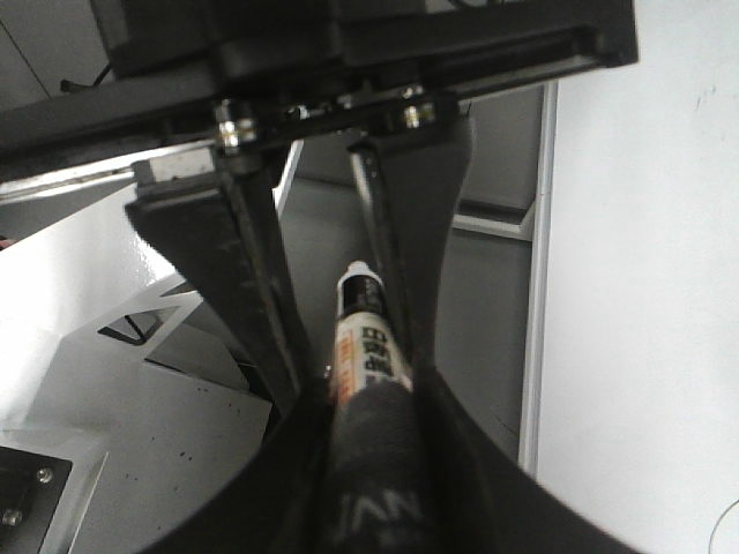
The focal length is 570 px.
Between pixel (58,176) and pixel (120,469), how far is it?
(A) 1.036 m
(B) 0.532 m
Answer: (B) 0.532 m
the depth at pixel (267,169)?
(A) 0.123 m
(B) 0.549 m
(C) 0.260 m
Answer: (A) 0.123 m
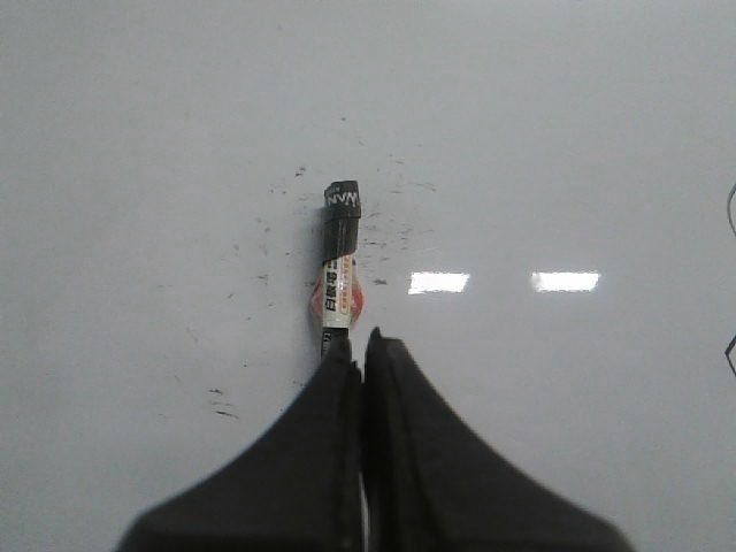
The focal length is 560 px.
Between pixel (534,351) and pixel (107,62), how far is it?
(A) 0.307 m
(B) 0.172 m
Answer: (A) 0.307 m
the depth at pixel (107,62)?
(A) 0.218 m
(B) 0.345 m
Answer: (B) 0.345 m
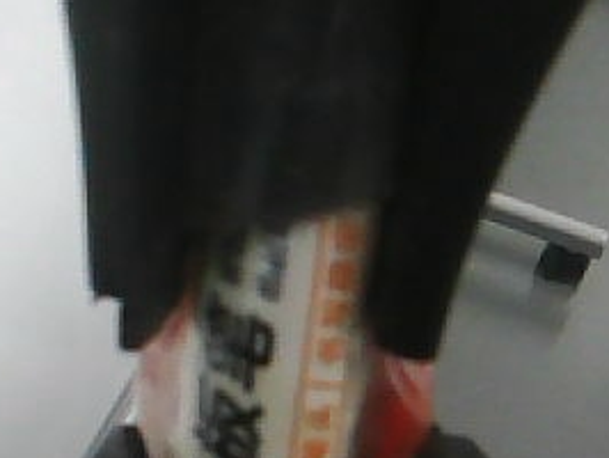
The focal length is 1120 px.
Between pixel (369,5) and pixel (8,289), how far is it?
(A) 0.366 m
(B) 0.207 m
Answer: (A) 0.366 m
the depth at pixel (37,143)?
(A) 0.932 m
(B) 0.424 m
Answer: (B) 0.424 m
